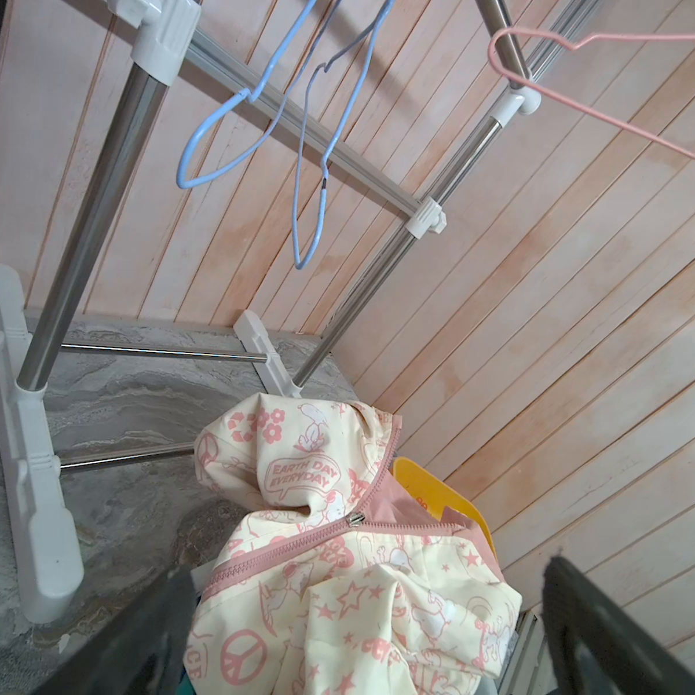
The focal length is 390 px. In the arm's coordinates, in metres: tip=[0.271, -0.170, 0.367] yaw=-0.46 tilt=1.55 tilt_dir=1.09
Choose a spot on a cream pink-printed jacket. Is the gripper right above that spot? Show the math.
Cream pink-printed jacket: at (359, 597)
Going straight down, the gripper lands: below the image
Offset right in the image ~ 0.093 m
Offset up in the image ~ 0.096 m
Image right, in the arm's axes = (cos(yaw), sin(yaw)) = (cos(-0.46), sin(-0.46)) = (0.896, -0.444)
Image up, in the arm's axes = (-sin(yaw), cos(yaw)) = (0.444, 0.896)
Move = offset right * image right + offset up * image up = 0.093 * (0.896, -0.444) + 0.096 * (0.444, 0.896) = (0.126, 0.045) m
New position = tip + move = (0.271, -0.170) + (0.126, 0.045) = (0.397, -0.125) m
Distance to move = sqrt(0.126**2 + 0.045**2) = 0.134 m
Lined up (within 0.02 m)? 0.134 >= 0.02, so no
